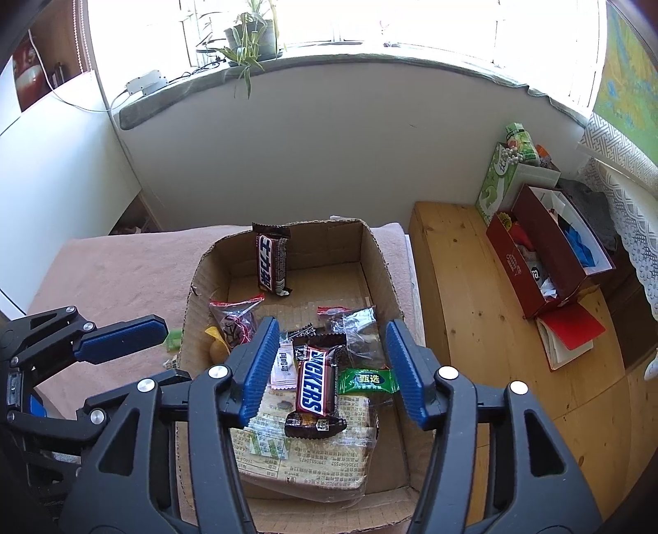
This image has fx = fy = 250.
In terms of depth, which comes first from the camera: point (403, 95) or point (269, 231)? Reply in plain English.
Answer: In this photo, of point (403, 95) and point (269, 231), the one closer to the camera is point (269, 231).
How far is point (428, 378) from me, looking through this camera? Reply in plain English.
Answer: The camera is separated from point (428, 378) by 7.3 cm.
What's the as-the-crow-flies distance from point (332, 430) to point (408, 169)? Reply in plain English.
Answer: Measured in 3D, the distance from point (332, 430) to point (408, 169) is 67.8 cm.
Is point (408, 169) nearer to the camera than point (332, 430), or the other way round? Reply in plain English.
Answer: Comparing how far point (332, 430) and point (408, 169) are from the camera, the nearer is point (332, 430).
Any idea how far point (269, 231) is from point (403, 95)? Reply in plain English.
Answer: The vector from point (269, 231) to point (403, 95) has a length of 51.1 cm.
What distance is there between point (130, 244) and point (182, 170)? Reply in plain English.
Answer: Between point (130, 244) and point (182, 170), the distance is 42.8 cm.
